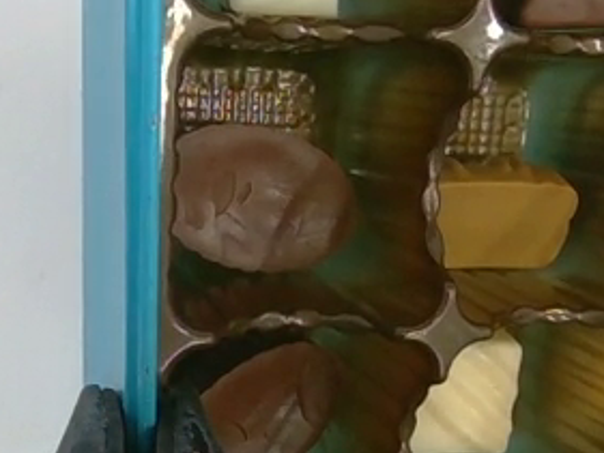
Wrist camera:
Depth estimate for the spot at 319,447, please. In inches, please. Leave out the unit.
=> 6.8
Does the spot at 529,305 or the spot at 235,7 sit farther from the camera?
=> spot at 529,305
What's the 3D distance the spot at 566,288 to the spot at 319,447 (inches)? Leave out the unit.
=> 2.3
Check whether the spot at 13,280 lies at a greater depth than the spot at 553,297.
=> Yes
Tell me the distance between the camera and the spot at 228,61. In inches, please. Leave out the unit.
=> 6.6
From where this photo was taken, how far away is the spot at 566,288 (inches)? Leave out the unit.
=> 7.4
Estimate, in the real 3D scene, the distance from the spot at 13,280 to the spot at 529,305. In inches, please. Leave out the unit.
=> 7.8
